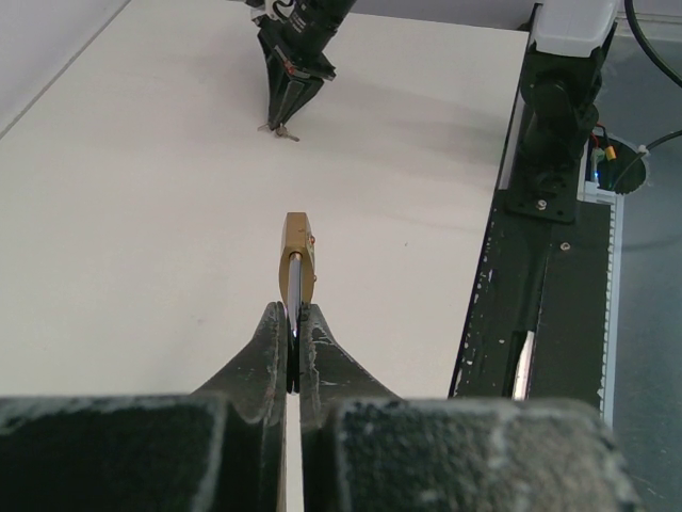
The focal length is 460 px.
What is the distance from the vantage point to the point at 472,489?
0.031 metres

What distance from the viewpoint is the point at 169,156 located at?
60.6 centimetres

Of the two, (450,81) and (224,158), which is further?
(450,81)

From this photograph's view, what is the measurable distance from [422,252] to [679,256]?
0.252 metres

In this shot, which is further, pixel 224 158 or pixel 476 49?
pixel 476 49

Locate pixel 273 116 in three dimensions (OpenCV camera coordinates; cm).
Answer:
(-9.0, -18.3, 59.7)

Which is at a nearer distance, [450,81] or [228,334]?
[228,334]

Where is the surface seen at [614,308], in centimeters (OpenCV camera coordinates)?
(26.0, 5.1, 46.0)

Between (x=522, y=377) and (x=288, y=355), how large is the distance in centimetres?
38.0

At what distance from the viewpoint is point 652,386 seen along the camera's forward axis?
421 millimetres

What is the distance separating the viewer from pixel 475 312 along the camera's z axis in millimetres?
466

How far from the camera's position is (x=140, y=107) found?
2.177 feet

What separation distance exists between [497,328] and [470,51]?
0.431 meters

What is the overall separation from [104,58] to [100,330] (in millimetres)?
513

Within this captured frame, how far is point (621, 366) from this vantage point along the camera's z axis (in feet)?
1.415

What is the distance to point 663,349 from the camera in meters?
0.439

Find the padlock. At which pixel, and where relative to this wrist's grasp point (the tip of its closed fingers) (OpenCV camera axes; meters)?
(293, 252), offset (-0.002, -0.020, 0.015)

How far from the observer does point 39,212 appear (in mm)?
565
